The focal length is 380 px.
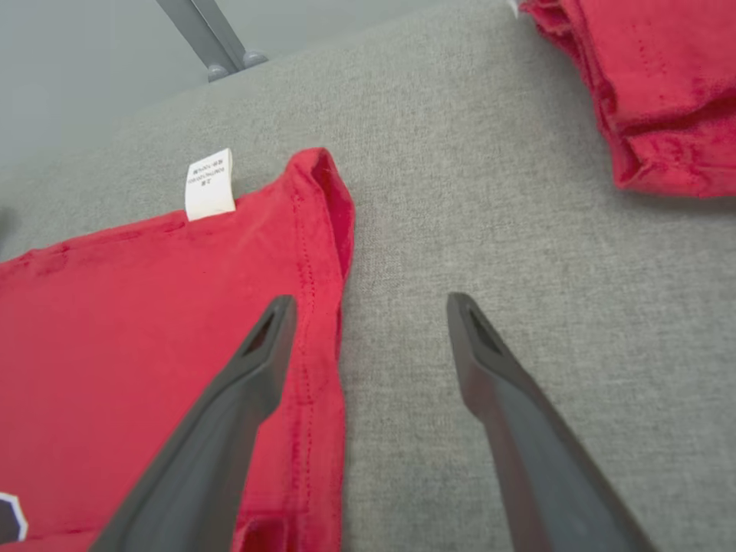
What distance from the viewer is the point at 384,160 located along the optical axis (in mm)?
182

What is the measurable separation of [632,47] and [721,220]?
6.4cm

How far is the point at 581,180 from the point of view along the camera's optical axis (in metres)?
0.15

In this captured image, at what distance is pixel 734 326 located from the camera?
111mm

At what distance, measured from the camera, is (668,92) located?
0.11m

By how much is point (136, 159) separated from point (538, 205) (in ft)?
0.86

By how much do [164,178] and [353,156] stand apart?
0.419 ft

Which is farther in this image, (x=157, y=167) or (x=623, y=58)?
(x=157, y=167)

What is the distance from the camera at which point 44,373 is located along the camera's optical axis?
181mm

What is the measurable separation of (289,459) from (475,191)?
0.12 meters

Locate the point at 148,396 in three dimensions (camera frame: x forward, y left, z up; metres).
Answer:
(0.156, 0.093, -0.051)

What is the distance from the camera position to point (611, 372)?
0.11m

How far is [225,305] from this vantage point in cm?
16.4

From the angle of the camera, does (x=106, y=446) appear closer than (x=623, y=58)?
No

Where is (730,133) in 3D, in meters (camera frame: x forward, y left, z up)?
(0.112, -0.109, 0.043)

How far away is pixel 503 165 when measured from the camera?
161 mm

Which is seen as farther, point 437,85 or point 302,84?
point 302,84

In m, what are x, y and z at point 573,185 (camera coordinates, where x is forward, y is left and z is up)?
(0.146, -0.079, 0.034)

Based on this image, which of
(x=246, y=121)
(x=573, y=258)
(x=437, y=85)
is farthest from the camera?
(x=246, y=121)

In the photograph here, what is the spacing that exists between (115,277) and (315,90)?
0.16m

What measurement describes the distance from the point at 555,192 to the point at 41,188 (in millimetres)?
369

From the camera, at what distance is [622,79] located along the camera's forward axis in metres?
0.12

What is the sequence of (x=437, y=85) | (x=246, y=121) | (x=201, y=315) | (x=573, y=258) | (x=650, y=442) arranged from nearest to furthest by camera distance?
(x=650, y=442) → (x=573, y=258) → (x=201, y=315) → (x=437, y=85) → (x=246, y=121)
